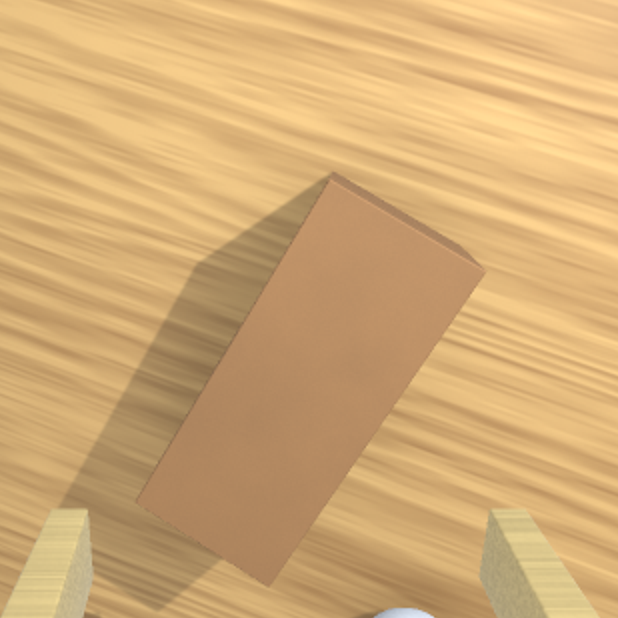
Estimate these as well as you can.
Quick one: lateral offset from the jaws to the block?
1.1 cm right.
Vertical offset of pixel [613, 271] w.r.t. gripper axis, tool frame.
1.7 cm up.
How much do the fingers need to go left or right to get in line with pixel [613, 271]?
11.3 cm right.
